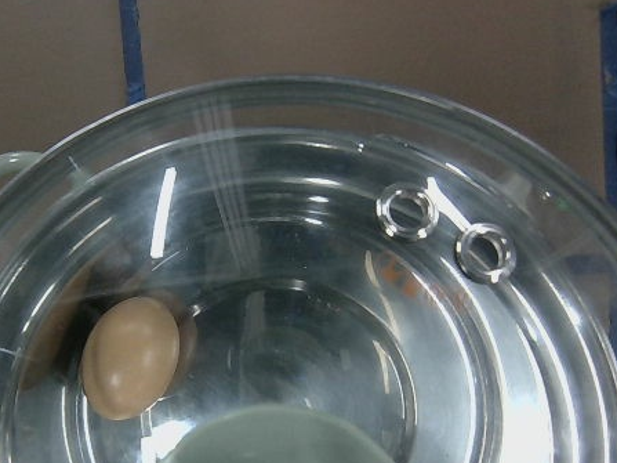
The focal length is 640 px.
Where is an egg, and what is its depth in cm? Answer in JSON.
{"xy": [133, 344], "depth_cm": 27.9}
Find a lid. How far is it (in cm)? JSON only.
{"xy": [471, 243], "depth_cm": 21.8}
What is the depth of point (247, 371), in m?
0.299
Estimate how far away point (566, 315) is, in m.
0.207
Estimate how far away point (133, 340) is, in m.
0.280
